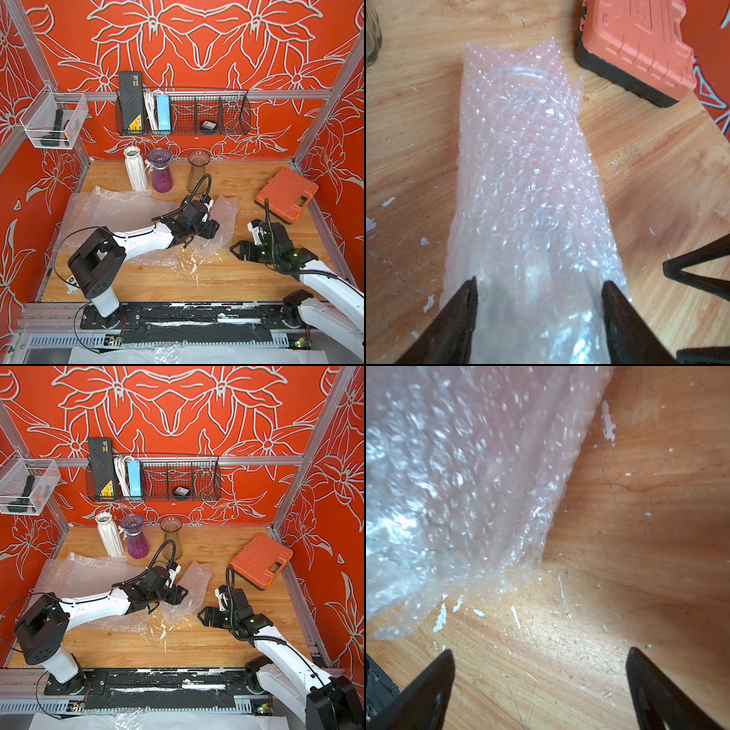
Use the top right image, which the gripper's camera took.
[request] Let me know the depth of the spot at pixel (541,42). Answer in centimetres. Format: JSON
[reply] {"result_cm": 28.0}
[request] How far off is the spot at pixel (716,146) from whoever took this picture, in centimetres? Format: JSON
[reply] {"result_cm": 37.7}
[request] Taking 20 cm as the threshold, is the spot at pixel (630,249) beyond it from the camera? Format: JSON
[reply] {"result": true}
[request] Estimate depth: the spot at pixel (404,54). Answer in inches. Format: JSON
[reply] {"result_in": 7.8}
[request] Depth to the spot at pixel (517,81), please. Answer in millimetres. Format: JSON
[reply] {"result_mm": 161}
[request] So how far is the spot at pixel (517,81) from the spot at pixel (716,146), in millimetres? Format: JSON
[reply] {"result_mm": 393}
